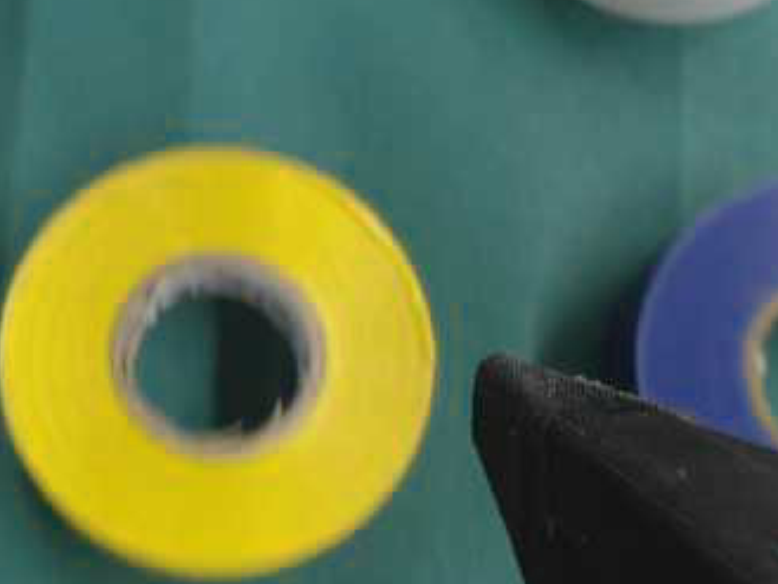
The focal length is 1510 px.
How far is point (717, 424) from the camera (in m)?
0.254
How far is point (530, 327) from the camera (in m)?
0.275
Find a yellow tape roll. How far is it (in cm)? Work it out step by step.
Pixel: (247, 223)
Endpoints: (216, 147), (216, 578)
Apparent size = 578 − 147 = 431 px
Actual size ≈ 7.3 cm
Distance = focal length × actual size ÷ apparent size = 1510 × 7.3 ÷ 431 = 25.6 cm
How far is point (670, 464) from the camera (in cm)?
12.1
